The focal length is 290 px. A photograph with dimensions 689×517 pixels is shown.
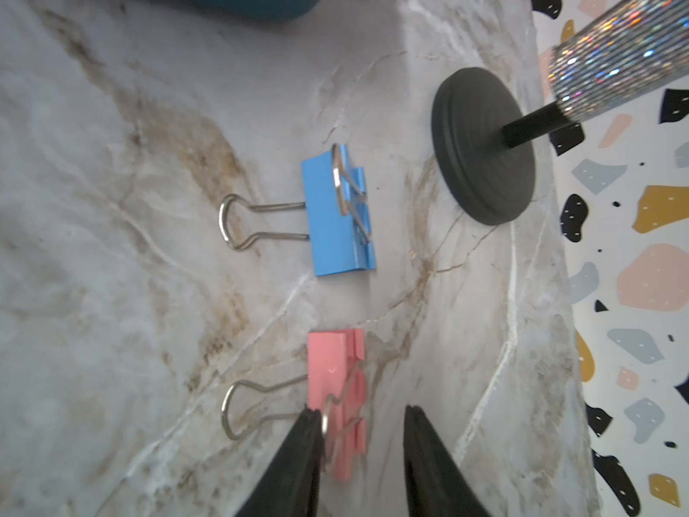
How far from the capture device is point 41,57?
0.100 metres

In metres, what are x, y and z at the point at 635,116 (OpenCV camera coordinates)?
(0.290, -0.131, 0.267)

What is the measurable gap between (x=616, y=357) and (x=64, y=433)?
404 millimetres

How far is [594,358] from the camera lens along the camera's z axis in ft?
0.951

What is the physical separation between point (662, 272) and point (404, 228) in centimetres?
27.2

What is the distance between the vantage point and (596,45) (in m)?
0.120

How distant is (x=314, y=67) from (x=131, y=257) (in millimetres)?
120

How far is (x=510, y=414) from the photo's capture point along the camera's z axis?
201 millimetres

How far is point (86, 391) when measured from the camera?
0.095 metres

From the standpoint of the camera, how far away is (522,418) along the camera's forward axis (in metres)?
0.208

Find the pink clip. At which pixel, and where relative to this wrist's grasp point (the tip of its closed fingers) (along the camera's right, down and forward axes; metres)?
[336, 362], offset (-0.010, -0.011, 0.022)

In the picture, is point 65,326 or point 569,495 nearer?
point 65,326

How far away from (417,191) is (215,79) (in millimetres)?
119

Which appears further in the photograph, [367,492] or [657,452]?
[657,452]

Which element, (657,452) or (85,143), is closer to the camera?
(85,143)

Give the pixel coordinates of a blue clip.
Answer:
(339,214)

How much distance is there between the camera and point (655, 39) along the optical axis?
0.104 m

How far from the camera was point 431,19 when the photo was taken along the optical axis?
0.700 feet

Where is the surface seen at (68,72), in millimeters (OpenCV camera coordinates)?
(-91, -58, 103)
